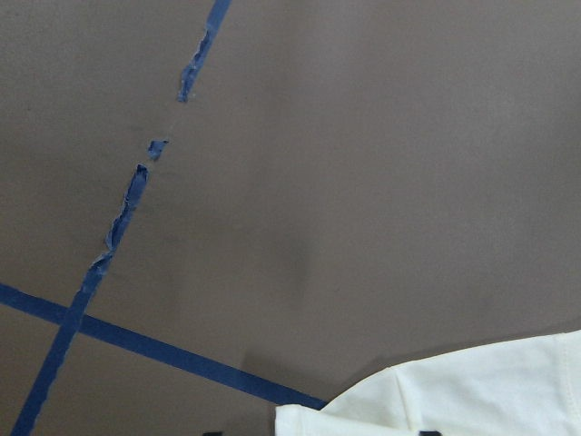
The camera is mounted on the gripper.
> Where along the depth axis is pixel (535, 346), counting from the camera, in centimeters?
25 centimeters
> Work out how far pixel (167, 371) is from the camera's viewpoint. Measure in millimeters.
230 millimeters
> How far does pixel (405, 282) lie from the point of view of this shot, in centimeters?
25 centimeters
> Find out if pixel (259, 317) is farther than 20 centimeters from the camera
yep
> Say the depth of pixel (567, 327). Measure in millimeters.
257 millimeters
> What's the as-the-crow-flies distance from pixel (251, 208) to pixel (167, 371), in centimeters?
10 centimeters
